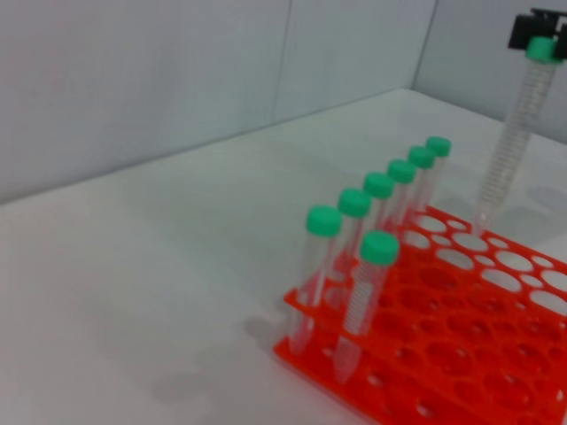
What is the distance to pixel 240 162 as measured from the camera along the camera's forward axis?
2.063ft

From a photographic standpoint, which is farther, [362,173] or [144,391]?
[362,173]

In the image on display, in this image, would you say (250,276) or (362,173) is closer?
(250,276)

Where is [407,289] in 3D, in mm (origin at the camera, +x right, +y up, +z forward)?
(91, -52, 378)

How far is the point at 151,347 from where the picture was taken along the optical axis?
36.6cm

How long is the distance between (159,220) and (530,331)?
0.318m

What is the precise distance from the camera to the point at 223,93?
2.106ft

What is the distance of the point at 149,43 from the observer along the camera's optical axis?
0.531 m

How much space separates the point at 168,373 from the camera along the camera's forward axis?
1.146ft

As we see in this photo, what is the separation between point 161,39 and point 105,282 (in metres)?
0.259

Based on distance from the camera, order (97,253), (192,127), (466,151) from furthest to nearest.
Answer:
1. (466,151)
2. (192,127)
3. (97,253)

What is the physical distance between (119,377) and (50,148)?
0.254 metres

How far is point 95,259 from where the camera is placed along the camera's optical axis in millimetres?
436

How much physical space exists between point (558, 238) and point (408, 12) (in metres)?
0.472

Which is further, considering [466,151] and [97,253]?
[466,151]

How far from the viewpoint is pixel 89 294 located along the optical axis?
401 millimetres

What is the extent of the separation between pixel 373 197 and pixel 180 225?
0.660ft

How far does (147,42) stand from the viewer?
1.733ft

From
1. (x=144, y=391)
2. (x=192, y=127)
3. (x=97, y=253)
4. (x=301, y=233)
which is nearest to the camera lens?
(x=144, y=391)

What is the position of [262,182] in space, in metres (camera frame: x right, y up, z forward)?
(-0.016, 0.036, 0.595)

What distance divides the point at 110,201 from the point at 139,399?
23.6 cm

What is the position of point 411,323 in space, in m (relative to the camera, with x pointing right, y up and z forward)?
(0.086, -0.070, 0.347)

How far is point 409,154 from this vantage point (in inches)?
16.96
